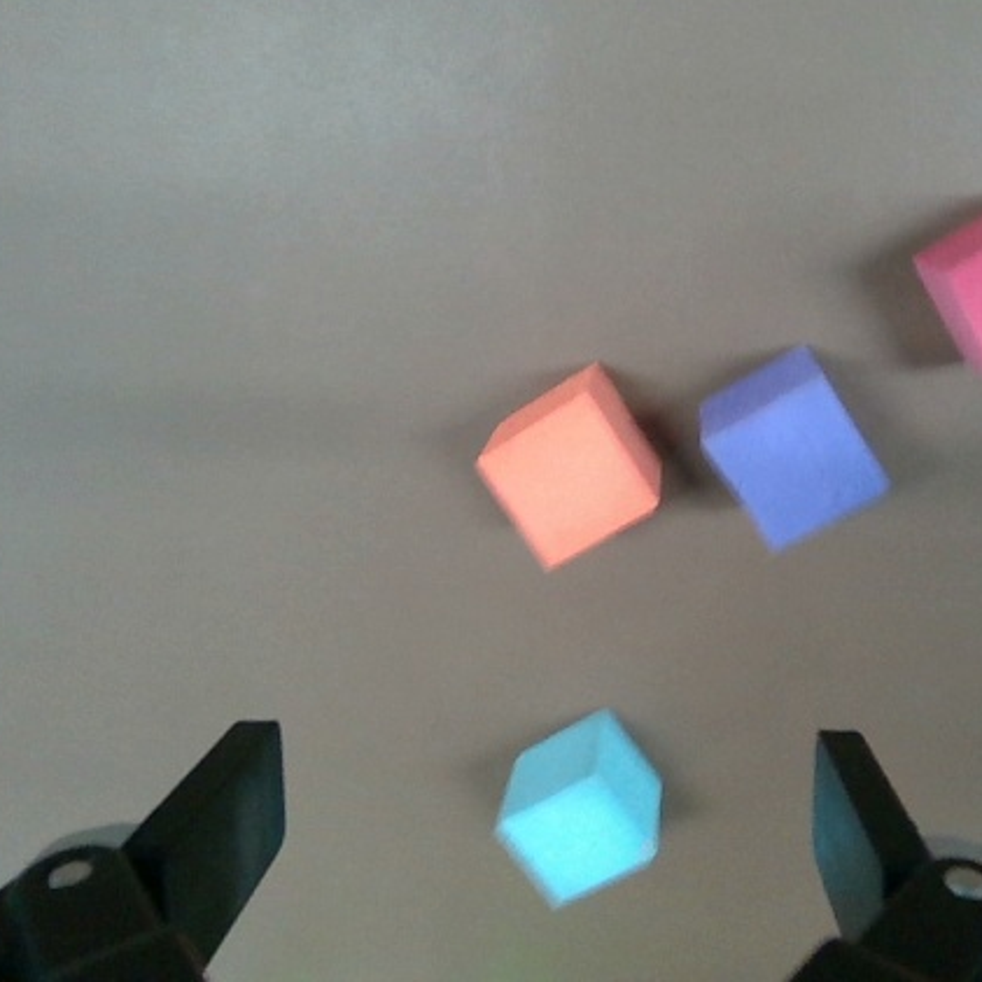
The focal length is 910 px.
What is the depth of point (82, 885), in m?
0.102
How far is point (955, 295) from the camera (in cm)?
37.7
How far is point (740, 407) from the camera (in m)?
0.414
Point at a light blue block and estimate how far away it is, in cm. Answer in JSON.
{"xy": [579, 805], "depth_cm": 46.3}
